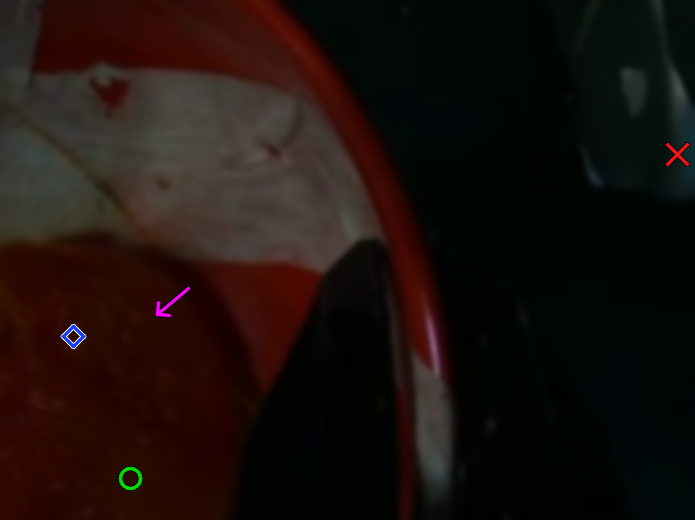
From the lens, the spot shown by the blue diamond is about 5.7 in away.
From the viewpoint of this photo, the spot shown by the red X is 10.0 in away.
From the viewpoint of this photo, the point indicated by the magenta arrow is 5.8 in away.
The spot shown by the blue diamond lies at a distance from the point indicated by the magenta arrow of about 0.6 in.
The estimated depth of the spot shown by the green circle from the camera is 5.9 in.
